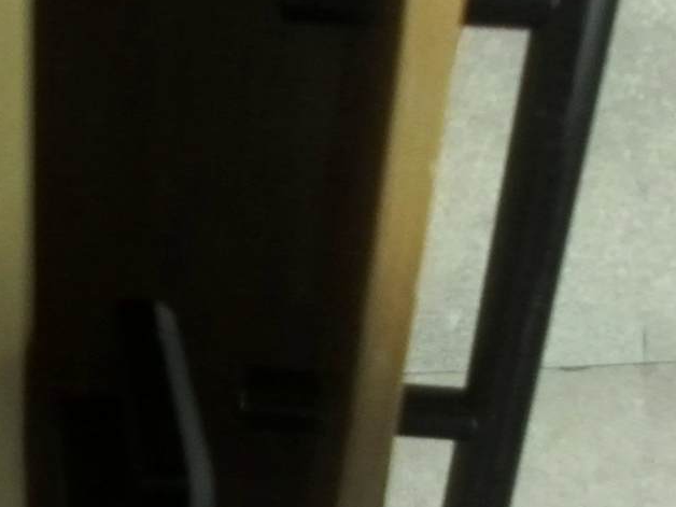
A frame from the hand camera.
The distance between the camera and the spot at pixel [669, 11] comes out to 0.28 m.
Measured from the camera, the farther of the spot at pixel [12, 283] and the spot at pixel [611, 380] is the spot at pixel [611, 380].
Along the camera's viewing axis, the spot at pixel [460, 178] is 0.29 m out.
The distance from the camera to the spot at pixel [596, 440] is 0.32 m.
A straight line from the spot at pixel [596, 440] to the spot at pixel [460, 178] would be 0.08 m long.
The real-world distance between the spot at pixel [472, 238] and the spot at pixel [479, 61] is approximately 0.04 m.
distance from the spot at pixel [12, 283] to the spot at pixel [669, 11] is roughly 0.20 m
